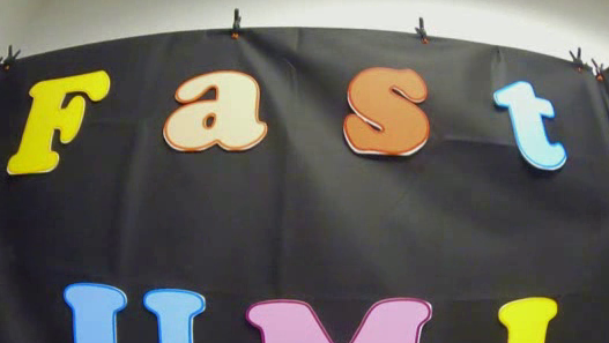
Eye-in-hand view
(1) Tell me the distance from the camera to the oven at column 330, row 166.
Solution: Not found
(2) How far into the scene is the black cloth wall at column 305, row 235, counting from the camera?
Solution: Approximately 68.8 centimetres
